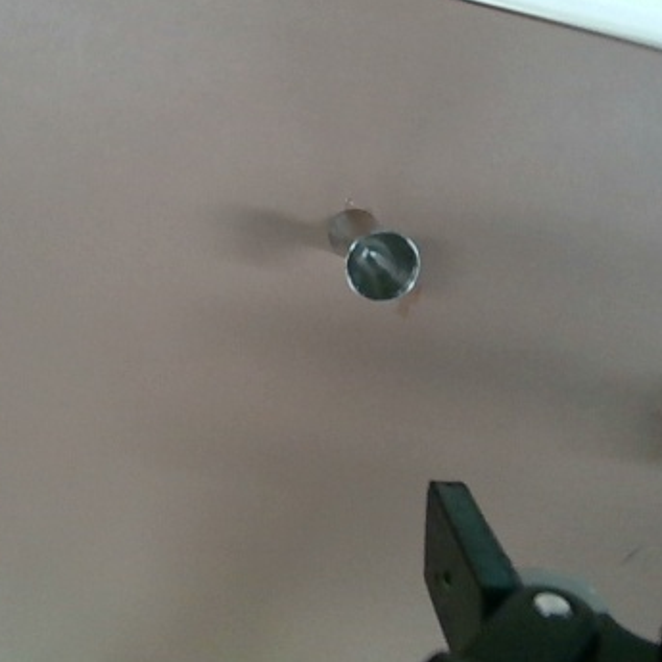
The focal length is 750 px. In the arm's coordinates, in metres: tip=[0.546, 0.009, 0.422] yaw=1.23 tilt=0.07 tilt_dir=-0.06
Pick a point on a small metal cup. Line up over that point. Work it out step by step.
Small metal cup: at (384, 263)
Where the gripper would land: (229, 237)
Offset right in the picture ≈ 0.101 m
Offset up in the picture ≈ -0.003 m
Picture right, in the arm's axes = (cos(yaw), sin(yaw)) = (cos(1.23), sin(1.23)) = (0.334, 0.942)
Picture up, in the arm's axes = (-sin(yaw), cos(yaw)) = (-0.942, 0.334)
Move = offset right × picture right + offset up × picture up = 0.101 × (0.334, 0.942) + (-0.003) × (-0.942, 0.334) = (0.037, 0.094) m
Target = tip + move = (0.546, 0.009) + (0.037, 0.094) = (0.583, 0.103) m
Length of the move = √(0.037² + 0.094²) = 0.101 m
Lined up before moving (within 0.02 m)? 0.101 ≥ 0.02, so no
